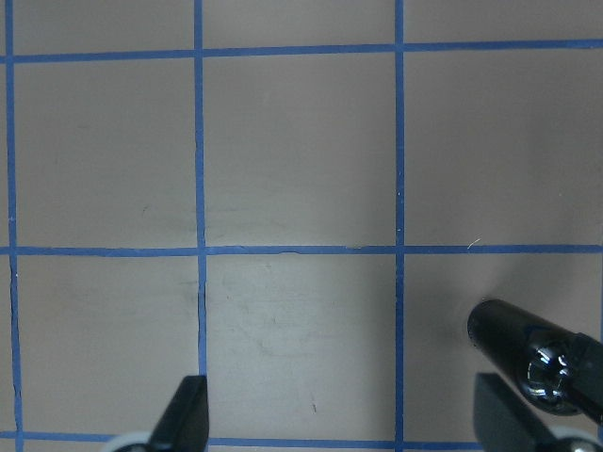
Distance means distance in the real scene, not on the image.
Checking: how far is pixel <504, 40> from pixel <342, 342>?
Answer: 40.5 centimetres
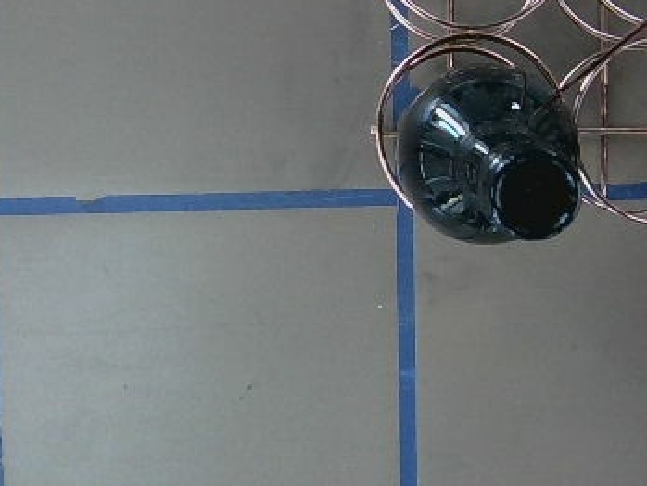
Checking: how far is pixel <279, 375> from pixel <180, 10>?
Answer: 21.8 centimetres
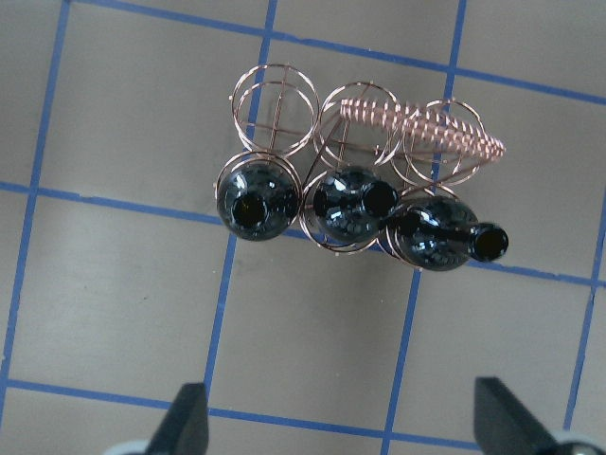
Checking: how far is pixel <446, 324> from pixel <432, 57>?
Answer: 33.9 centimetres
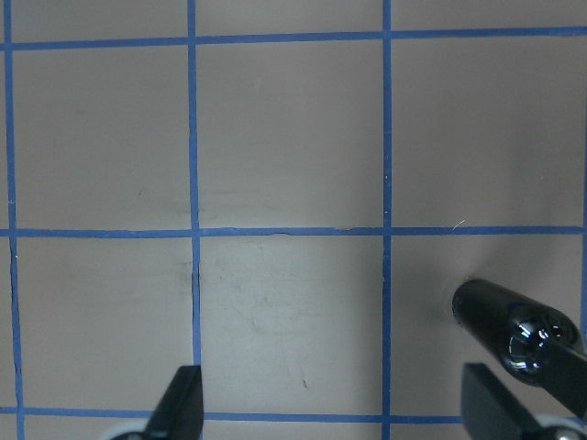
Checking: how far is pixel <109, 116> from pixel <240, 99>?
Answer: 16.9 centimetres
